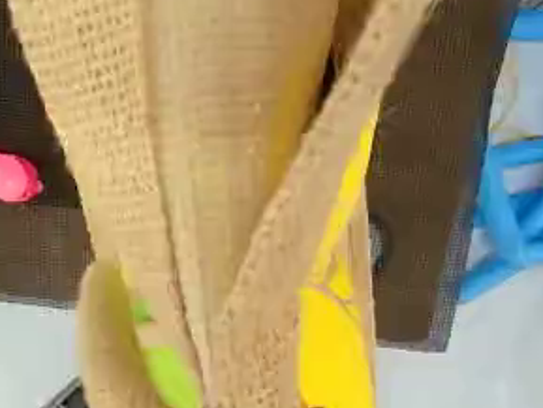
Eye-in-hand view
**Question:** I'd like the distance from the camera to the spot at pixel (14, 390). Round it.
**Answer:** 115 centimetres

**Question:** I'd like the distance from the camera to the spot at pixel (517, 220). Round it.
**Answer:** 106 centimetres

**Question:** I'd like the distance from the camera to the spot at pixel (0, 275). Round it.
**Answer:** 52 centimetres

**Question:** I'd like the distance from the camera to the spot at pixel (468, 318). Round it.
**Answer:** 117 centimetres

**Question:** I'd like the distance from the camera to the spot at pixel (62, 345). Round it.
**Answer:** 115 centimetres

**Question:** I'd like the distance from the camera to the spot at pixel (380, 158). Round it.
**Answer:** 52 centimetres

